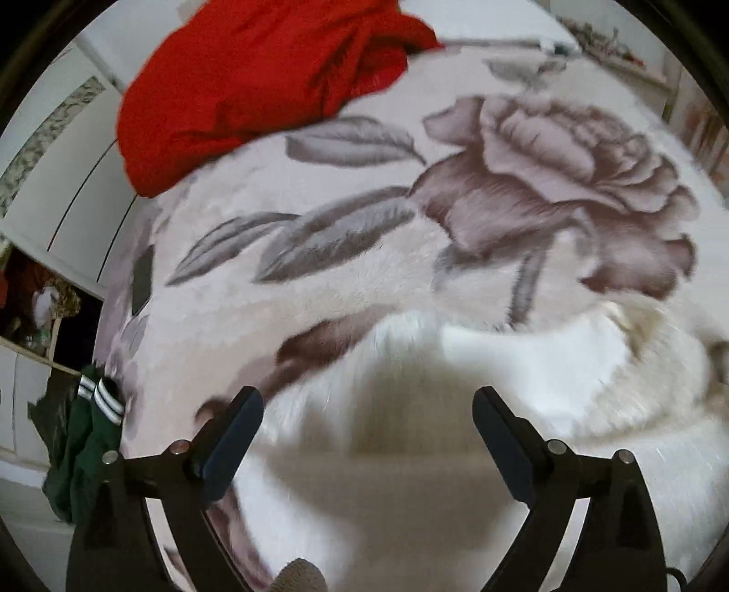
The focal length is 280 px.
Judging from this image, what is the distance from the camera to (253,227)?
351 millimetres

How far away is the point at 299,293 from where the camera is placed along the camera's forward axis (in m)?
0.284

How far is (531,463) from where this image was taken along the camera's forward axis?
6.5cm

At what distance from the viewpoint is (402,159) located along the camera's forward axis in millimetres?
326

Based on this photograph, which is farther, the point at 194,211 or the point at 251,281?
the point at 194,211

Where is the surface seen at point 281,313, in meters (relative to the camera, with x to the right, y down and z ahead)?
(-0.090, 0.002, 0.280)

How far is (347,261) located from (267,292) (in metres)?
0.095

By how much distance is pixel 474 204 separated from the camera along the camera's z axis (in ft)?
0.882

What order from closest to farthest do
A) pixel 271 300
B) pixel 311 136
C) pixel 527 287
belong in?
pixel 527 287
pixel 271 300
pixel 311 136

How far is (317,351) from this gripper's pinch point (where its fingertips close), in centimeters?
12.8

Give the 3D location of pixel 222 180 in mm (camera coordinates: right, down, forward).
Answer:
(-286, -254, 451)

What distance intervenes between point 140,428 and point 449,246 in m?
0.474

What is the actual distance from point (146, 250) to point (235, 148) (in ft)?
0.987

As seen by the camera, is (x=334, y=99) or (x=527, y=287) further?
(x=334, y=99)

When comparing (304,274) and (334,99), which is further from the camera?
(334,99)

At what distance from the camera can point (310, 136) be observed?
41.5cm

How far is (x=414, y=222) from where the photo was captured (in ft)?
0.928

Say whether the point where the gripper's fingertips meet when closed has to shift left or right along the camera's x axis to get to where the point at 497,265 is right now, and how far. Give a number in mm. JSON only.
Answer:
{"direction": "right", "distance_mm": 119}

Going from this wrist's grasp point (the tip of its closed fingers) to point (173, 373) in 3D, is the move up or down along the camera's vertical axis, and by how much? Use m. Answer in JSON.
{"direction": "down", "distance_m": 0.046}

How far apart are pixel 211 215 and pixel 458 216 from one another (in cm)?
39.1

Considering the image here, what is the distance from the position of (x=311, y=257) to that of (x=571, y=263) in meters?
0.270

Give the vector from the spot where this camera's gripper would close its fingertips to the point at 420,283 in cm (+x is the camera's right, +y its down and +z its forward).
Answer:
(4.7, -6.0, 12.6)

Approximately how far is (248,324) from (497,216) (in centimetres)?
28.6

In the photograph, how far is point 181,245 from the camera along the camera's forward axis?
0.408 metres

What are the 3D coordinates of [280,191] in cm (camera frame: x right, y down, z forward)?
(-12.9, -17.3, 36.8)

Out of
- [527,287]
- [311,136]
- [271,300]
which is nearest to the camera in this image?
[527,287]

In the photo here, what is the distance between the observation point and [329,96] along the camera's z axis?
42.0 cm
